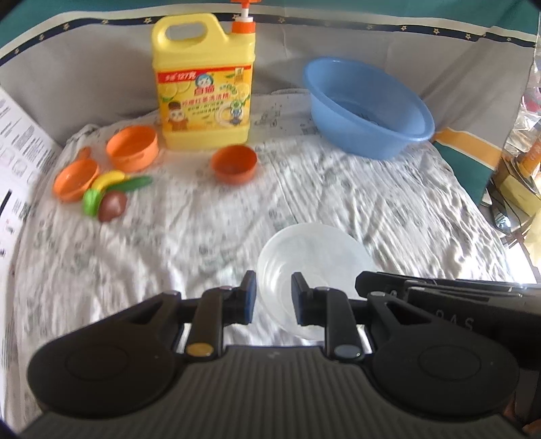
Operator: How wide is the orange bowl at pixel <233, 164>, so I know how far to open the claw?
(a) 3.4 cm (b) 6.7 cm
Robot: (b) 6.7 cm
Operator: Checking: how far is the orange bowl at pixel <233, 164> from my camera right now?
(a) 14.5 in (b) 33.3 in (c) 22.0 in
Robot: (a) 14.5 in
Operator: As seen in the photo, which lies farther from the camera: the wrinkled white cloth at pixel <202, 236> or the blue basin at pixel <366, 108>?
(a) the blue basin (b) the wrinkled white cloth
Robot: (a) the blue basin
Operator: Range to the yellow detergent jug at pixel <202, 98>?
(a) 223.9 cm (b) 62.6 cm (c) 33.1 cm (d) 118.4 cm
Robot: (c) 33.1 cm
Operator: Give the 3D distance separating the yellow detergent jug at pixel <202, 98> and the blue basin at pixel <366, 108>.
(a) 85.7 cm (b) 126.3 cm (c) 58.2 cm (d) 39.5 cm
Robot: (d) 39.5 cm
